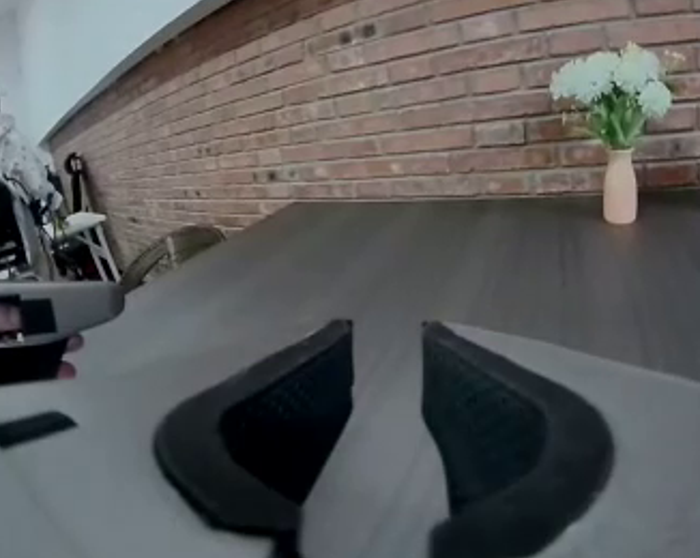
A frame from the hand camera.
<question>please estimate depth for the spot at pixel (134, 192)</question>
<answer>roughly 177 centimeters</answer>
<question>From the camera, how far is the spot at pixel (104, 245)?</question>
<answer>roughly 167 centimeters</answer>
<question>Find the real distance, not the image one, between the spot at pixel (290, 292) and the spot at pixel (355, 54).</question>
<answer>roughly 58 centimeters</answer>
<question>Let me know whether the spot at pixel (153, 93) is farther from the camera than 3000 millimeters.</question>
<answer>no</answer>
